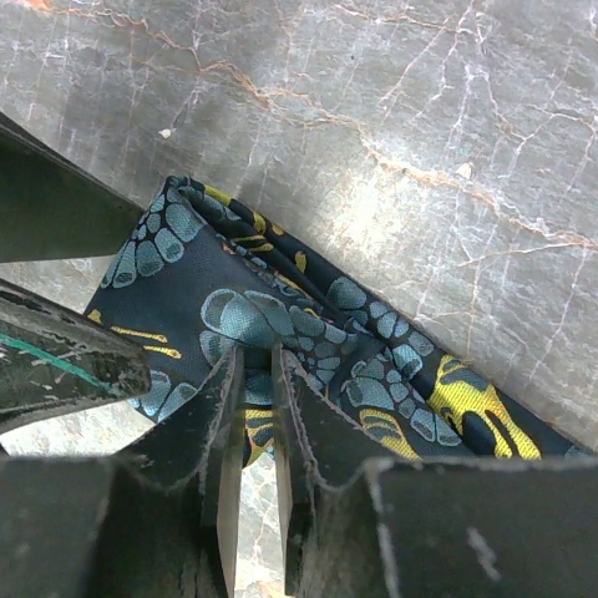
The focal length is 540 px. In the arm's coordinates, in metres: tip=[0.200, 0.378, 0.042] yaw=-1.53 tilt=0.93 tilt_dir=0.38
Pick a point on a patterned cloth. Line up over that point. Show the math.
Patterned cloth: at (217, 283)
Spot straight below the gripper: (258, 361)
Error right in the picture ≈ -0.007 m
Error up in the picture ≈ 0.021 m
Picture right, in the arm's axes = (cos(yaw), sin(yaw)) = (cos(-1.53), sin(-1.53)) = (0.041, -0.999)
Picture up, in the arm's axes = (-sin(yaw), cos(yaw)) = (0.999, 0.041)
Move = error right × picture right + error up × picture up = -0.007 × (0.041, -0.999) + 0.021 × (0.999, 0.041) = (0.021, 0.008) m
New position = tip + move = (0.200, 0.378) + (0.021, 0.008) = (0.221, 0.386) m
Distance to move = √(0.021² + 0.008²) = 0.022 m
Lined up before moving (within 0.02 m)? 0.022 ≥ 0.02, so no
